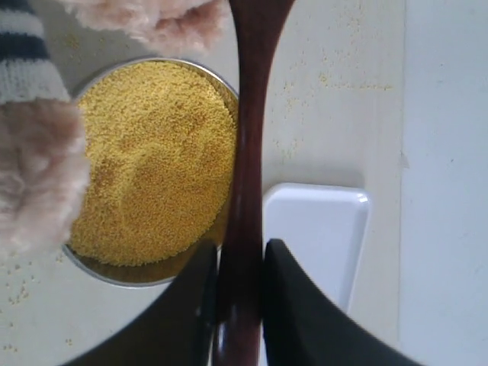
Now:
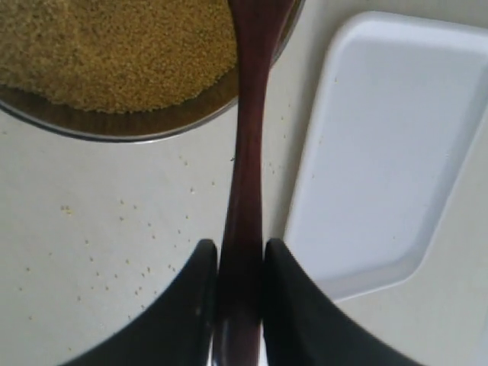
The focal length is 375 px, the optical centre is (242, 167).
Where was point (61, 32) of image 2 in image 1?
[115, 219]
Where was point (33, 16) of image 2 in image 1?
[101, 211]
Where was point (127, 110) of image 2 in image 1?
[143, 262]
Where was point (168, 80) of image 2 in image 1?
[169, 241]
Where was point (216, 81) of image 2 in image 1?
[198, 238]
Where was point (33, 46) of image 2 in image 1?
[100, 230]
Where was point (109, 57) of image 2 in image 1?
[138, 231]
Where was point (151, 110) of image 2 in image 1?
[157, 261]
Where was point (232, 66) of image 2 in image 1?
[208, 229]
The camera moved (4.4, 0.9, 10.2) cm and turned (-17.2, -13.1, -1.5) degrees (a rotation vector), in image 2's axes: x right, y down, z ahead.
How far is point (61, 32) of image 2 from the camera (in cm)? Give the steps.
Match in image 1: (115, 219)
Lens distortion: small
Without the rotation = (115, 219) rotated by (17.2, 13.1, 1.5) degrees = (206, 103)
Shift in x = 206 - 61 = 145 px
Pixels from centre = 206 - 242 = -36 px
Depth = (focal length * move right - pixels from centre * move ahead) / shift = (375 * 4.4 - (-36) * 10.2) / 145 = (1650 - (-367.2)) / 145 = 2017.2 / 145 = 13.9 cm
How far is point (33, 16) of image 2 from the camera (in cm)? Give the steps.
Match in image 1: (101, 211)
Lens distortion: small
Without the rotation = (101, 211) rotated by (17.2, 13.1, 1.5) degrees = (193, 95)
Shift in x = 193 - 33 = 160 px
Pixels from centre = 193 - 242 = -49 px
Depth = (focal length * move right - pixels from centre * move ahead) / shift = (375 * 4.4 - (-49) * 10.2) / 160 = (1650 - (-499.8)) / 160 = 2149.8 / 160 = 13.4 cm
